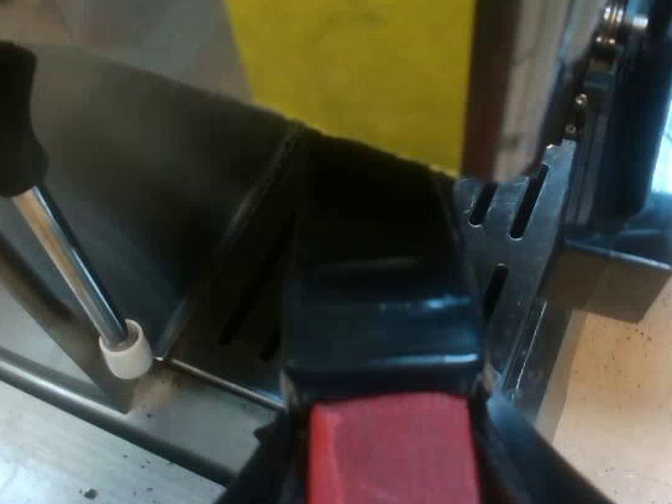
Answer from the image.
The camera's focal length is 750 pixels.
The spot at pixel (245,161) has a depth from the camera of 28.1 centimetres.
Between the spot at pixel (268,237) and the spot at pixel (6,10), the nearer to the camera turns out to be the spot at pixel (6,10).
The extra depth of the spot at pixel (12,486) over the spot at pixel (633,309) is 10.8 centimetres.
